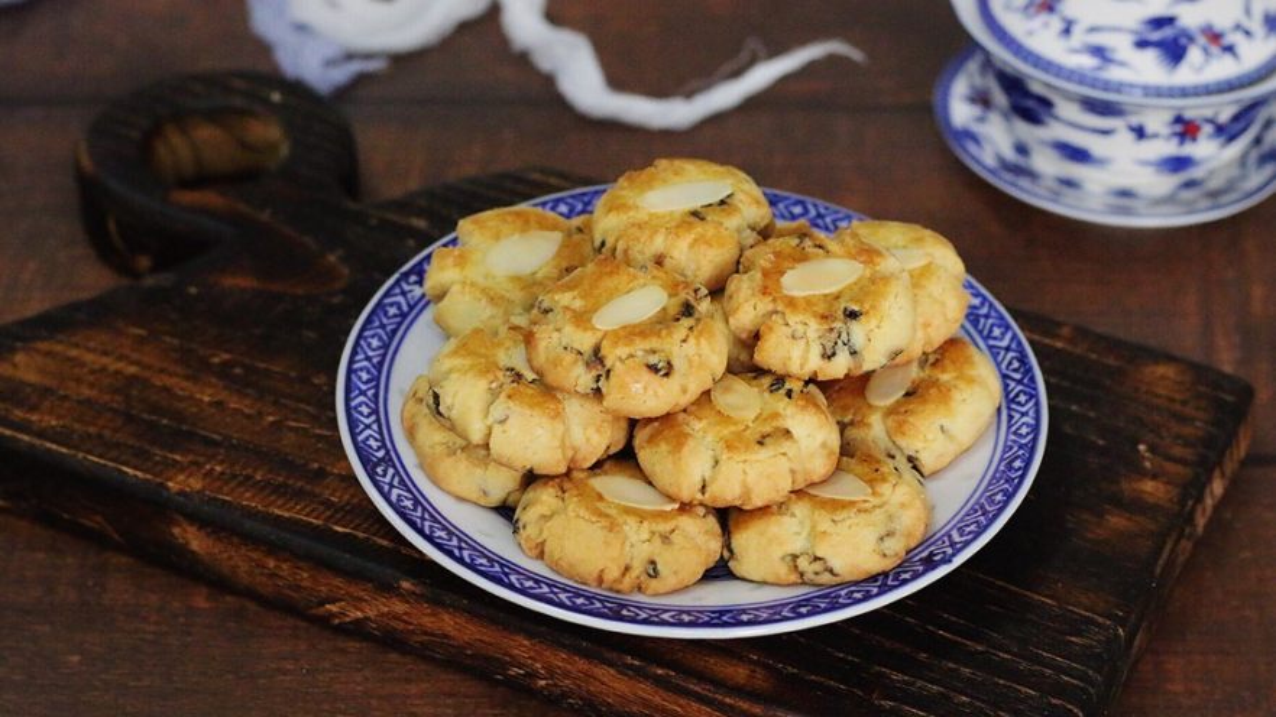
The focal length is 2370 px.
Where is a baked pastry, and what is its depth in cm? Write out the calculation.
Pixel: (517, 406)
Edge pixels: (434, 360), (609, 454)
Size in pixels = √((609 − 434)² + (454 − 360)²) = 199 px
Real size ≈ 5.1 cm
Depth = focal length × real size ÷ size in pixels = 2370 × 5.1 ÷ 199 = 60.7 cm
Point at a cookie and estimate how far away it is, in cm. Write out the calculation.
Pixel: (617, 531)
Edge pixels: (517, 511), (721, 552)
Size in pixels = √((721 − 517)² + (552 − 511)²) = 208 px
Real size ≈ 5.2 cm
Depth = focal length × real size ÷ size in pixels = 2370 × 5.2 ÷ 208 = 59.2 cm
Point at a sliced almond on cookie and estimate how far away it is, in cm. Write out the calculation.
Pixel: (631, 492)
Edge pixels: (586, 479), (677, 506)
Size in pixels = √((677 − 586)² + (506 − 479)²) = 95 px
Real size ≈ 2.4 cm
Depth = focal length × real size ÷ size in pixels = 2370 × 2.4 ÷ 95 = 59.9 cm
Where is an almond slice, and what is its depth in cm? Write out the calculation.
Pixel: (686, 195)
Edge pixels: (638, 203), (732, 188)
Size in pixels = √((732 − 638)² + (203 − 188)²) = 95 px
Real size ≈ 2.6 cm
Depth = focal length × real size ÷ size in pixels = 2370 × 2.6 ÷ 95 = 64.9 cm
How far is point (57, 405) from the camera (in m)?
0.688
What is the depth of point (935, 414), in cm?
63.0
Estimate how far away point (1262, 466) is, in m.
0.717
